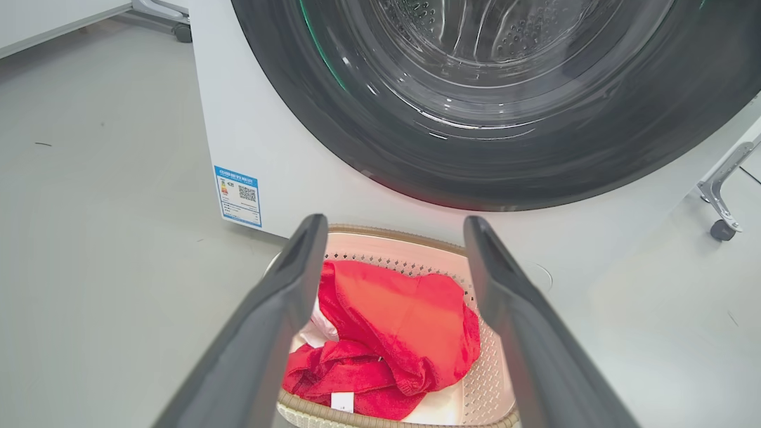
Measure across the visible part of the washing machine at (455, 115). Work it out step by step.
Physical size: about 60.3 cm
Edges: (204, 115), (760, 115)
Apparent size = 760 - 204 = 556 px
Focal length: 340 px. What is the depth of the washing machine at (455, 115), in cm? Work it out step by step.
Distance from the camera = focal length * physical size / apparent size = 340 * 60.3 / 556 = 36.9 cm
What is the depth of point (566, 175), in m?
0.340
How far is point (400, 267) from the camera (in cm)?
46.6
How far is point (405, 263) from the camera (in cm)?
46.6
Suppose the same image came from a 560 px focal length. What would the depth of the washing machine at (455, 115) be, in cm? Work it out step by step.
Distance from the camera = focal length * physical size / apparent size = 560 * 60.3 / 556 = 60.7 cm
